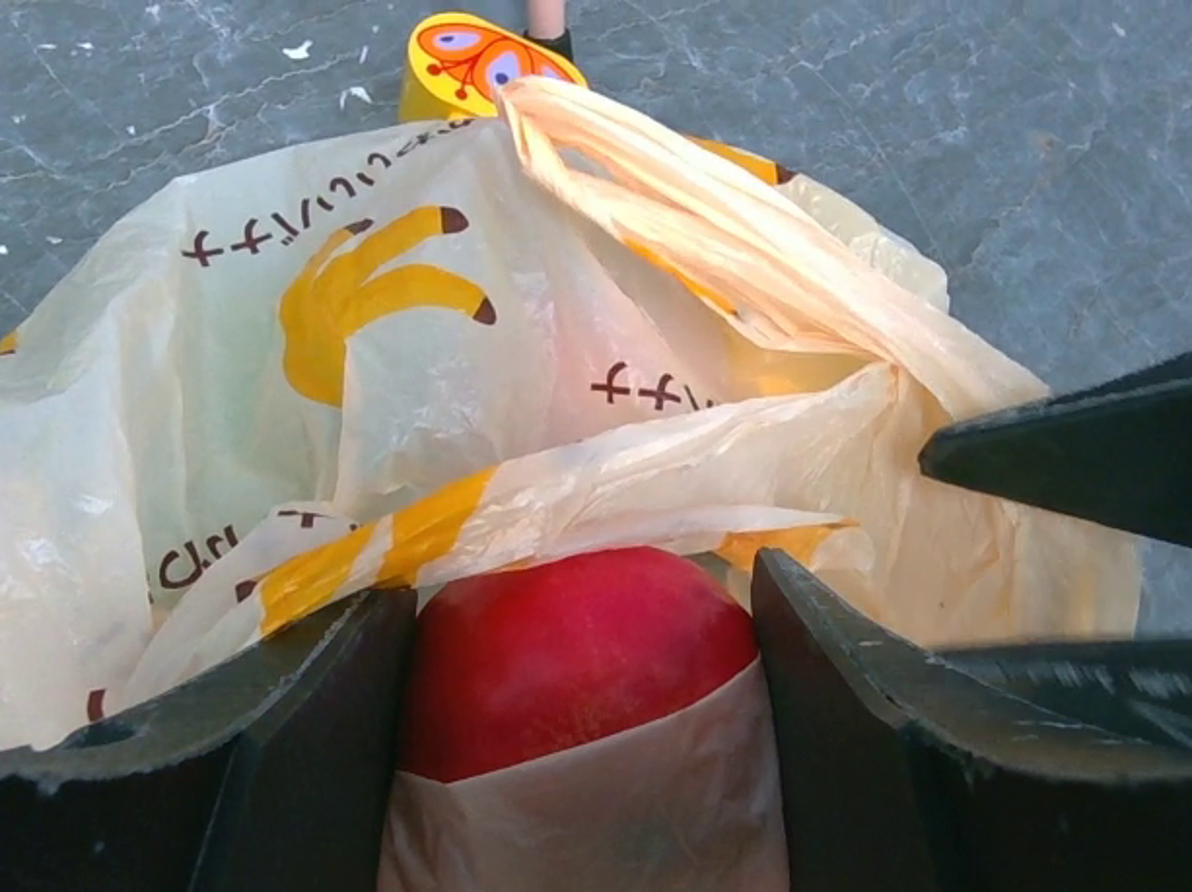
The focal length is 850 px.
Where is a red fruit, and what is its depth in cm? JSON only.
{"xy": [572, 646], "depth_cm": 12.2}
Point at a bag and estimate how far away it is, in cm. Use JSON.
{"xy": [401, 368], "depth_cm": 16.9}
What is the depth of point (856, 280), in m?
0.200
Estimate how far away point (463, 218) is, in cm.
18.6
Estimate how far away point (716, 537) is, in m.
0.161
